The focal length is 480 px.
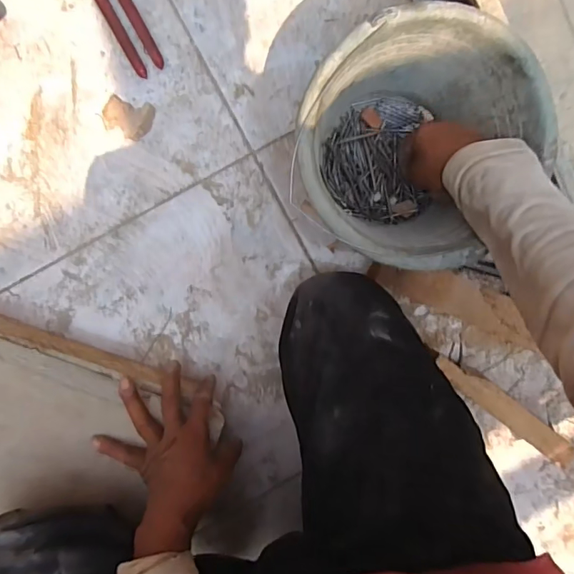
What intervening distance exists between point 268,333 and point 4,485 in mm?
345

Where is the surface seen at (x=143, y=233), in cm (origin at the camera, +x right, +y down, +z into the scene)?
(-18.2, -6.8, 59.0)

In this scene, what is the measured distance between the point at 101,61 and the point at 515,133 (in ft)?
1.570

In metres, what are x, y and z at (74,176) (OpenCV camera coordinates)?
(-0.264, -0.138, 0.571)

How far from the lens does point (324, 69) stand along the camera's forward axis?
43.3 cm

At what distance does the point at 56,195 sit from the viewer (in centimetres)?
57.1

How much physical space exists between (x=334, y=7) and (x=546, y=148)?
1.015 ft

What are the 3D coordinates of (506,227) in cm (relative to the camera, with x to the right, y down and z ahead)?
(18.9, -5.2, 41.8)

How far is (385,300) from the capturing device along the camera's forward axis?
0.535 metres

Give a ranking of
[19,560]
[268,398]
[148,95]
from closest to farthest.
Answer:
[19,560] < [148,95] < [268,398]

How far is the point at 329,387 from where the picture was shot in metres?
0.490

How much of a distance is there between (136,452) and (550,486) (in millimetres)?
567

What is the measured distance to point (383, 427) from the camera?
466 millimetres

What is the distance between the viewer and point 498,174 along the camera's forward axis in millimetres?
425

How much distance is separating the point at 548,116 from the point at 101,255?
0.518 meters

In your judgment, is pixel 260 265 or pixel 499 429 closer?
pixel 260 265

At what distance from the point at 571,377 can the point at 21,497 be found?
1.816 ft

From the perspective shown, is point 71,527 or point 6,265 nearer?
point 71,527

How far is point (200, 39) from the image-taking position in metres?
0.564

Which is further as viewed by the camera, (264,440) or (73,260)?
(264,440)

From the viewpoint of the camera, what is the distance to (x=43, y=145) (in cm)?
56.3

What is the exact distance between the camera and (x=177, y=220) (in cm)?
59.1

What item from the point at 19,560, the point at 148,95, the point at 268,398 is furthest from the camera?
the point at 268,398
